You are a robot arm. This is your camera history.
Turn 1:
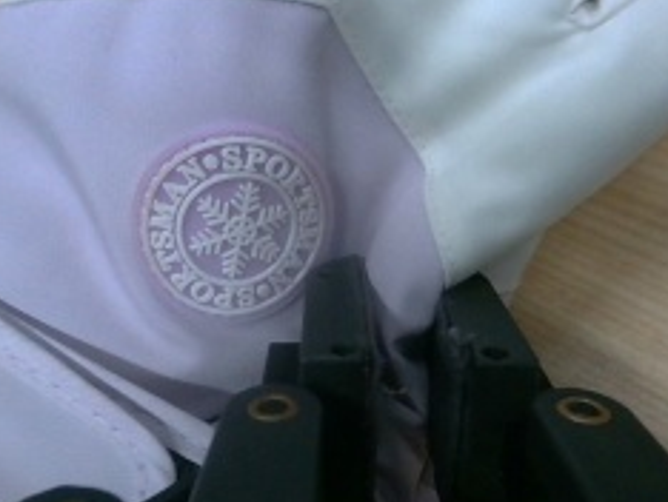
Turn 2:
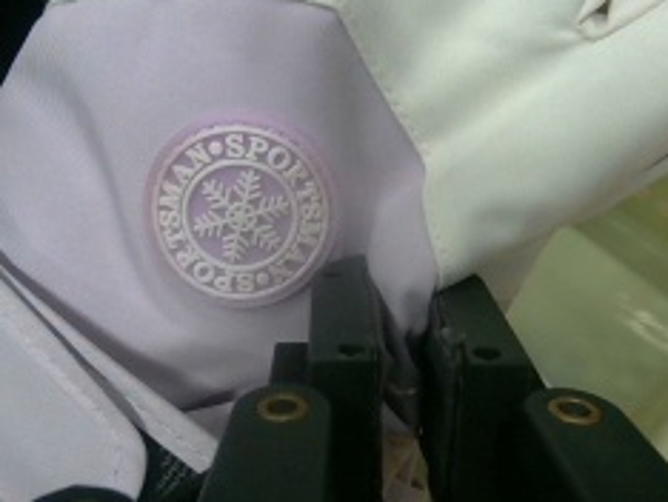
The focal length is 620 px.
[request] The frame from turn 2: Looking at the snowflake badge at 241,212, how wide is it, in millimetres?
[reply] 27 mm
